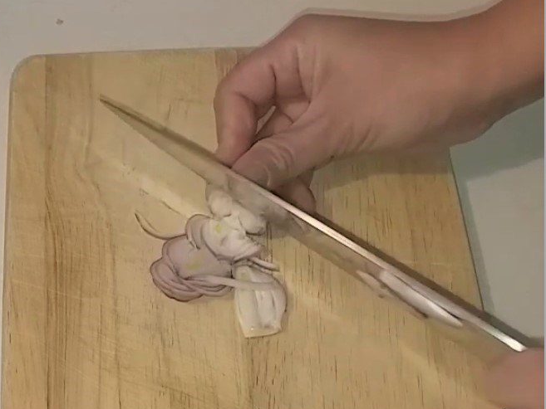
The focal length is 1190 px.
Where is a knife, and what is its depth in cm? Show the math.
Position in the image: (339, 248)
Edge pixels: (100, 99), (518, 351)
Size in pixels = √((518 − 100)² + (351 − 99)²) = 488 px
Real size ≈ 19.7 cm
Depth = focal length × real size / size in pixels = 1190 × 19.7 / 488 = 48.0 cm
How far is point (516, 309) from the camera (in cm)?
51.7
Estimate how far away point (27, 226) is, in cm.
50.6
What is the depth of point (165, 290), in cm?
49.3
